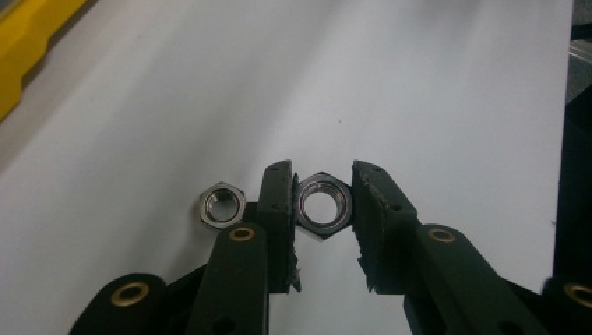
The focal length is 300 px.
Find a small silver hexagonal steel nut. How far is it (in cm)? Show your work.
Location: (321, 183)
Opposite edges: (296, 189), (350, 221)
Size in pixels = √((350 - 296)² + (221 - 189)²) = 63 px
True size ≈ 1.9 cm
Distance = focal length · true size / size in pixels = 300 · 1.9 / 63 = 9.0 cm
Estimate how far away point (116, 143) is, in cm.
15.1
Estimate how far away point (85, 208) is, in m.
0.138
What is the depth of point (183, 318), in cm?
6.2
